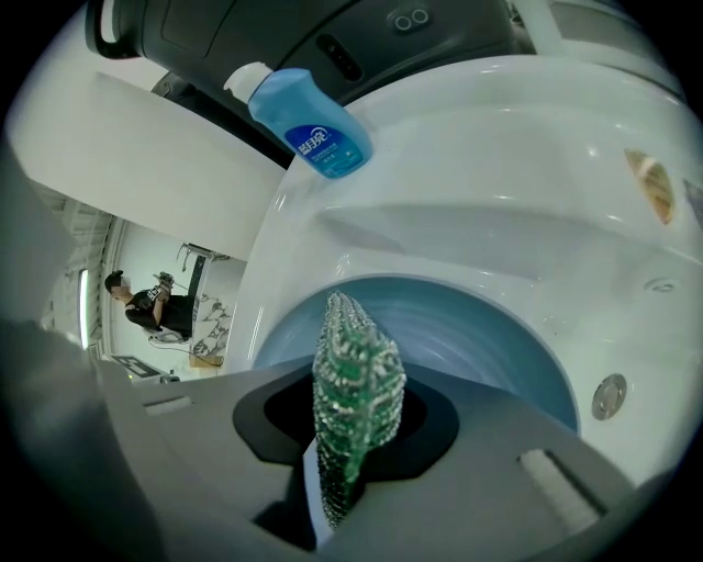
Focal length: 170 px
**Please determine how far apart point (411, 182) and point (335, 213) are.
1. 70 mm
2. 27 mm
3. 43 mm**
1. 70 mm

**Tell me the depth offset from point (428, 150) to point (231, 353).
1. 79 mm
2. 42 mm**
1. 79 mm

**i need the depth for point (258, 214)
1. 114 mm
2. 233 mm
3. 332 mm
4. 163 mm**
3. 332 mm

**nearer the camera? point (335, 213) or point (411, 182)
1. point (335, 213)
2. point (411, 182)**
2. point (411, 182)

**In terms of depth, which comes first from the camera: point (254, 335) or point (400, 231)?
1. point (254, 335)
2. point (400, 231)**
2. point (400, 231)

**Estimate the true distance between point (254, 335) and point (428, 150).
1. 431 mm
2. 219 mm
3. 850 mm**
2. 219 mm

